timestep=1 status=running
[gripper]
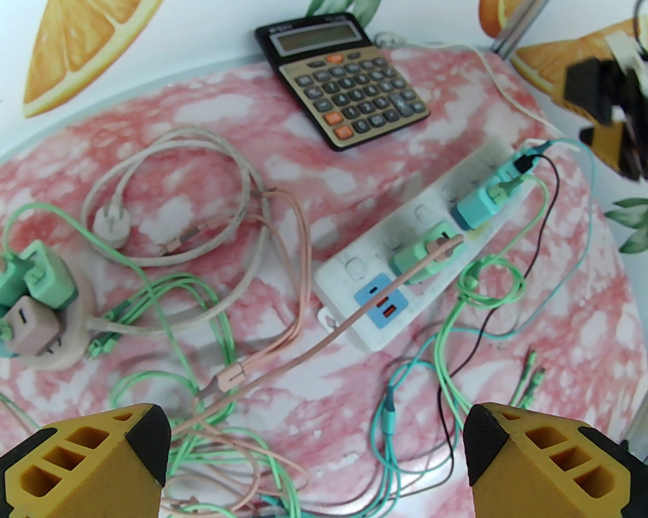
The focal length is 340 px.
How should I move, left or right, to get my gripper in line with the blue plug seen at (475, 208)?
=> right
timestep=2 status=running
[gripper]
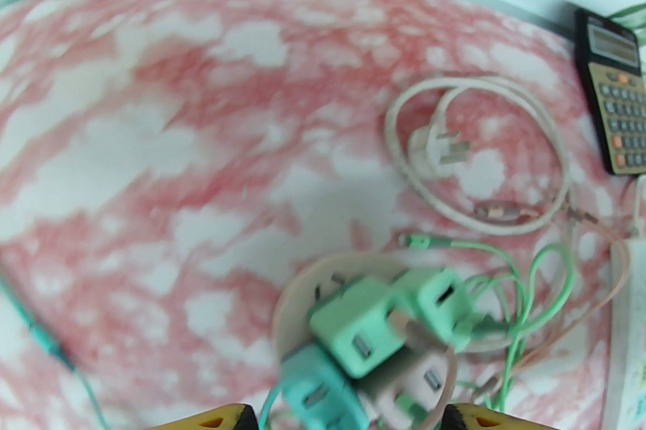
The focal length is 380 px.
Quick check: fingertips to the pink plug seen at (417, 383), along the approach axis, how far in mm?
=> about 51 millimetres
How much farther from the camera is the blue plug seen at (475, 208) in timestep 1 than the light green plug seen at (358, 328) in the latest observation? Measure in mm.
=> 110 millimetres
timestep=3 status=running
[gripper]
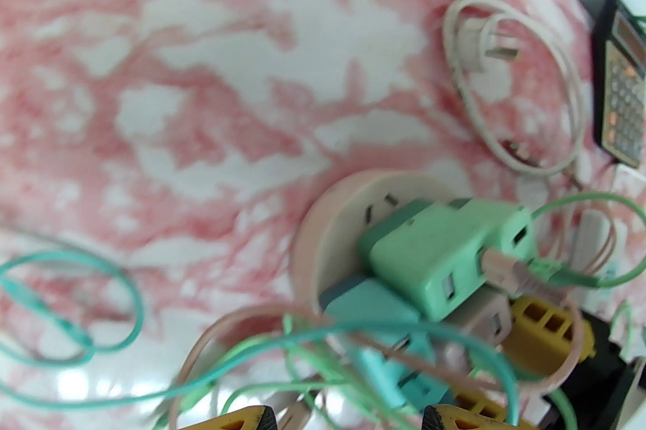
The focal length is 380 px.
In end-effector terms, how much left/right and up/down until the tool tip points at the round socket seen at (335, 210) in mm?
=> 4 millimetres right, 16 millimetres up
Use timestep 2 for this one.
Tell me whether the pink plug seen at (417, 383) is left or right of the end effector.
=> right
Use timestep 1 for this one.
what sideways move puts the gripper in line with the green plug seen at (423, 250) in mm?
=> 93 millimetres right
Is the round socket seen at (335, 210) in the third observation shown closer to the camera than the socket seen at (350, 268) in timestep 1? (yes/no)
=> yes
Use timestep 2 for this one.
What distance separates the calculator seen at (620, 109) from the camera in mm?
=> about 307 millimetres
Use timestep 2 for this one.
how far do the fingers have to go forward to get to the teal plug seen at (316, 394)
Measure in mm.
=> about 45 millimetres
